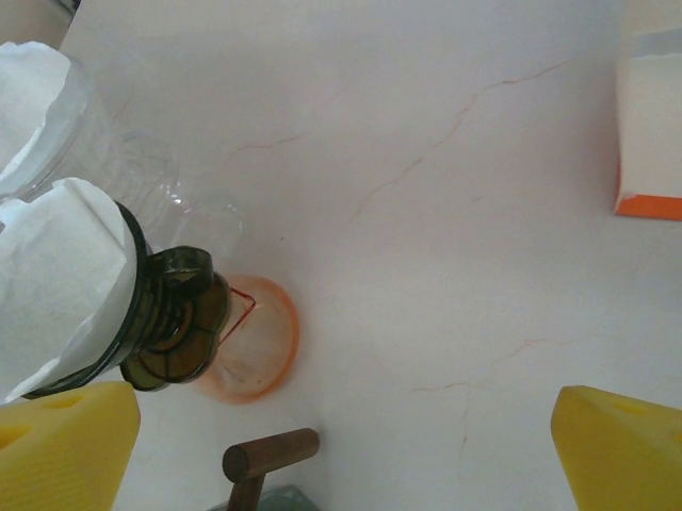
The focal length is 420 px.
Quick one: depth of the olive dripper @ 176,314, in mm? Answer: 255mm
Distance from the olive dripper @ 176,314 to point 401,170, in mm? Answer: 210mm
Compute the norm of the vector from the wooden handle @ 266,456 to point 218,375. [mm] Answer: 131mm
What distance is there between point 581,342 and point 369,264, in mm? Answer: 157mm
